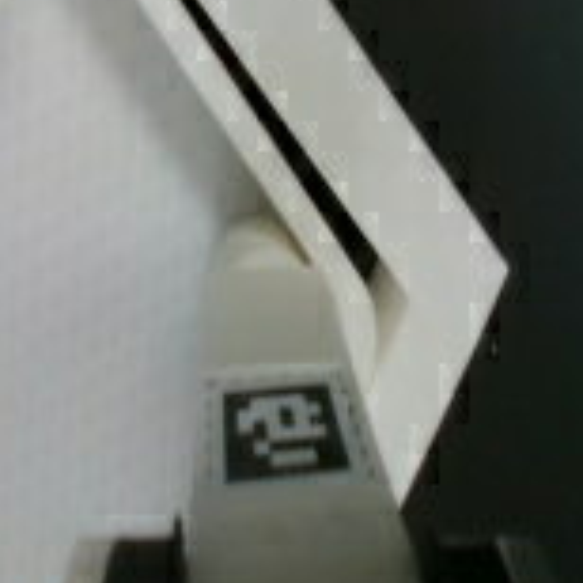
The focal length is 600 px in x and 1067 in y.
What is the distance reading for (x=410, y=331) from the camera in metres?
0.168

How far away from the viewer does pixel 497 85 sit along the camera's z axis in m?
0.191

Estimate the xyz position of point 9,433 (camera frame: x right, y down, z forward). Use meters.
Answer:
(-0.086, 0.024, 0.180)

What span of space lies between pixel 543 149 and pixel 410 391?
68 millimetres

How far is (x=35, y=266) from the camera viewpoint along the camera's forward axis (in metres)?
0.174

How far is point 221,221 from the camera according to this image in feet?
0.593

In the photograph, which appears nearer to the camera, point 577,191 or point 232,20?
point 232,20

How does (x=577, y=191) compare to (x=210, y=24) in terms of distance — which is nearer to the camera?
(x=210, y=24)

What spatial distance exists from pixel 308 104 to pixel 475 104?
0.212ft

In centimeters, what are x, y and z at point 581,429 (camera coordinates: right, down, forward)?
(10.0, 2.7, 21.4)

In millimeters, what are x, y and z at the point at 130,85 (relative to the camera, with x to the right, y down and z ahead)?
(-47, -34, 171)

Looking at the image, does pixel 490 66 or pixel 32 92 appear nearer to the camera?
pixel 32 92

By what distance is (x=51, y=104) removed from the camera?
0.551ft

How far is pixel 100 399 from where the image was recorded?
7.20 inches

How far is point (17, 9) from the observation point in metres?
0.163

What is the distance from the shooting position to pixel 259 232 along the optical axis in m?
0.167

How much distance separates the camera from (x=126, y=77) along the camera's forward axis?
0.170 m

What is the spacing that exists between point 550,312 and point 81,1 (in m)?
0.159

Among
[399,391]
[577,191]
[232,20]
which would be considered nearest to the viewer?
[232,20]

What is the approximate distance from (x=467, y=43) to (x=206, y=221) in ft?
0.283

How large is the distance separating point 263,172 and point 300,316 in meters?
0.041

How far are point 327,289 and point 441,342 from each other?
54 millimetres

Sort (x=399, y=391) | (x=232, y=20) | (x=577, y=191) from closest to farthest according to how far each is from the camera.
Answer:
(x=232, y=20)
(x=399, y=391)
(x=577, y=191)
